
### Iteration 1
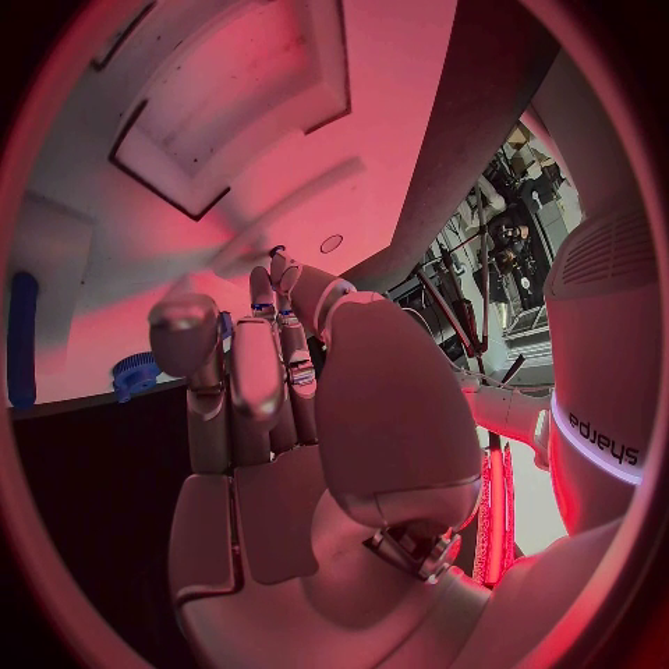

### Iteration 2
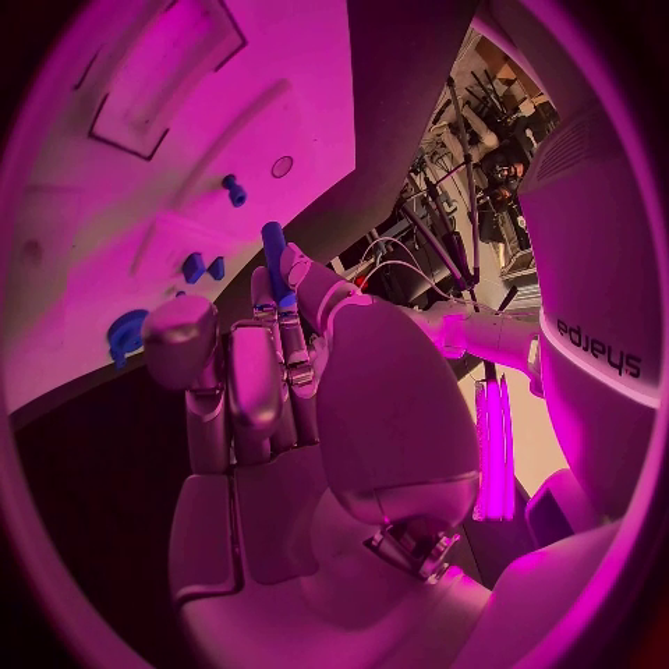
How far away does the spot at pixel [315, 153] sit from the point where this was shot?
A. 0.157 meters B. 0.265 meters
A
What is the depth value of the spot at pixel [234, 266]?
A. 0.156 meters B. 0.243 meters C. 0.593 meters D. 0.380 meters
B
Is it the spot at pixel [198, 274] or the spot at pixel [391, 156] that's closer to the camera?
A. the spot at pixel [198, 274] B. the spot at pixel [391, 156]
A
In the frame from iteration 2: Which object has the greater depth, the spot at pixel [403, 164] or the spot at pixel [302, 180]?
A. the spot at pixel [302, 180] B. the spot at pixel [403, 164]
B
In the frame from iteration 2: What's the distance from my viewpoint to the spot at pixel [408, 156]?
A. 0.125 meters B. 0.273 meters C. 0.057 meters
B
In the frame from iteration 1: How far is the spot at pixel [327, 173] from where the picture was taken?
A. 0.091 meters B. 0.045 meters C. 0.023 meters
A
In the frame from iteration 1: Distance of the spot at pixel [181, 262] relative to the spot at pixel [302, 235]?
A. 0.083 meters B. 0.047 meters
A
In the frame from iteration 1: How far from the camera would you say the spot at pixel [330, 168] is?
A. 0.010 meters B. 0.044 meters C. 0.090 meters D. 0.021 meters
C
